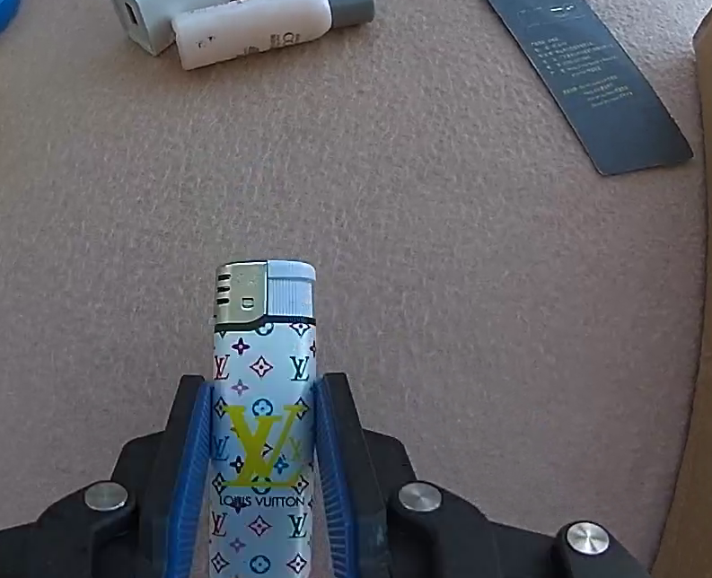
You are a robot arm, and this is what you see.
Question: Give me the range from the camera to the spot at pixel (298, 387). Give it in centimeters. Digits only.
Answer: 11.6

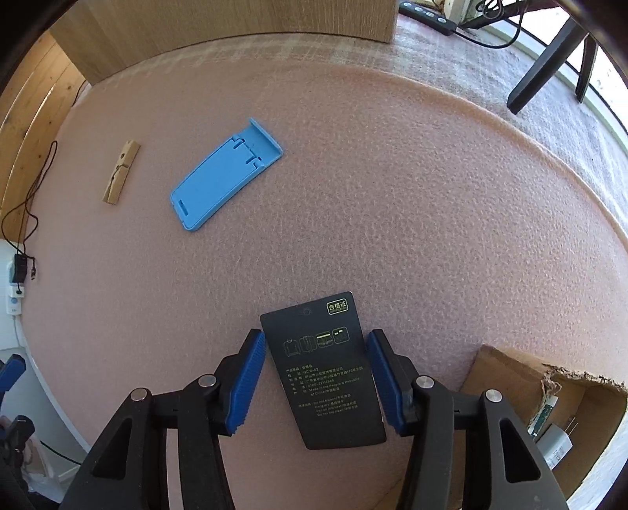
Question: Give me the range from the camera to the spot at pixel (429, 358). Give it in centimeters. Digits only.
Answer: 12.8

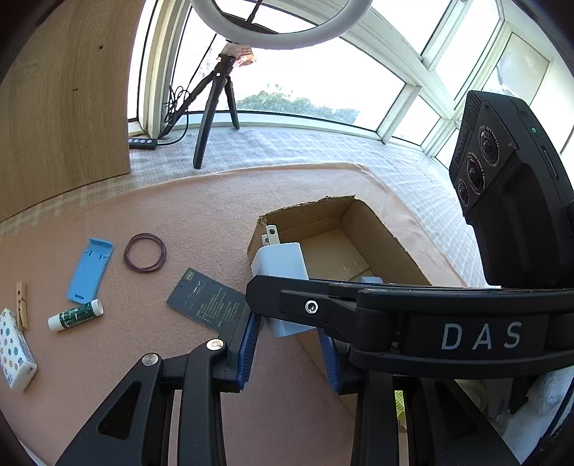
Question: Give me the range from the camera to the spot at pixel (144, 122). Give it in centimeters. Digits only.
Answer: 31.4

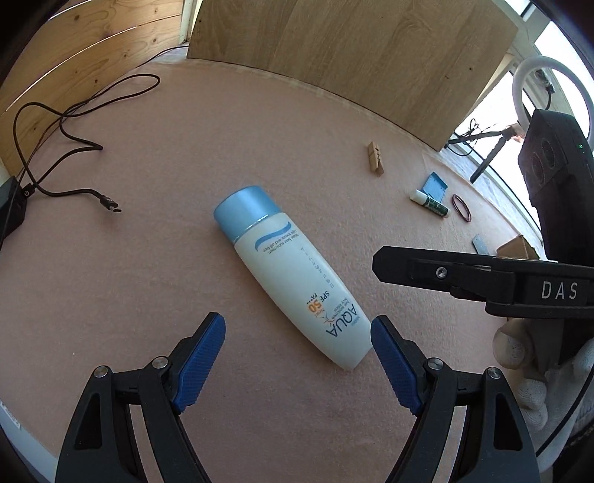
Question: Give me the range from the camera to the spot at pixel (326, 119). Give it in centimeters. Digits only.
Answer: 28.5

